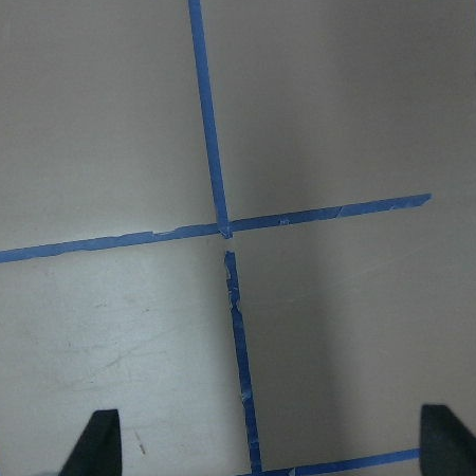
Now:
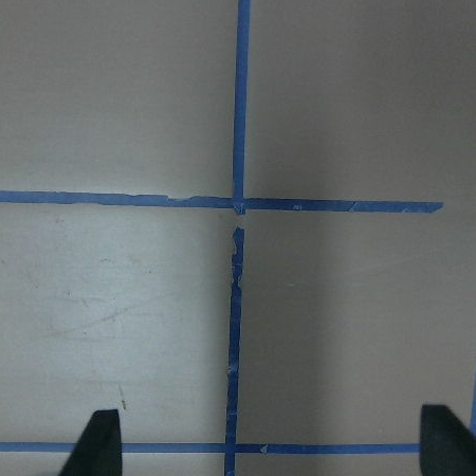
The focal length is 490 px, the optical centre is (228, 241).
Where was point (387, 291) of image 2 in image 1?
[390, 291]
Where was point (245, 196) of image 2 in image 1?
[230, 219]
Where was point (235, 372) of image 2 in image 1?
[249, 399]
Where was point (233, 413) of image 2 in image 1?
[254, 440]
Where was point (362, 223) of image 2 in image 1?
[352, 227]
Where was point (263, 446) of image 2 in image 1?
[291, 470]
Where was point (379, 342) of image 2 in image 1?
[390, 344]
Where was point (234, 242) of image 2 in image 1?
[226, 267]
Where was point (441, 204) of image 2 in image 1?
[428, 195]
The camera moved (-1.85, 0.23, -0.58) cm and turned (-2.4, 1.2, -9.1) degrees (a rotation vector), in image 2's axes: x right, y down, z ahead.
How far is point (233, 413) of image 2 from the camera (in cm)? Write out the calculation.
Same point in image 1: (254, 440)
Lens distortion: small
With the camera's turn undone = (254, 440) rotated by (2.4, -1.2, 9.1) degrees = (214, 417)
Shift in x = 214 - 233 = -19 px
Pixels from centre = 214 - 228 = -14 px
Depth = (focal length * move right - pixels from centre * move ahead) / shift = (490 * (-1.85) - (-14) * (-0.58)) / (-19) = (-906.5 - 8.12) / (-19) = -914.62 / (-19) = 48.1 cm
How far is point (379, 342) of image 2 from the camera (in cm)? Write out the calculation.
Same point in image 1: (390, 344)
Lens distortion: small
With the camera's turn undone = (390, 344) rotated by (2.4, -1.2, 9.1) degrees = (361, 345)
Shift in x = 361 - 379 = -18 px
Pixels from centre = 361 - 228 = 133 px
Depth = (focal length * move right - pixels from centre * move ahead) / shift = (490 * (-1.85) - 133 * (-0.58)) / (-18) = (-906.5 - (-77.14)) / (-18) = -829.36 / (-18) = 46.1 cm
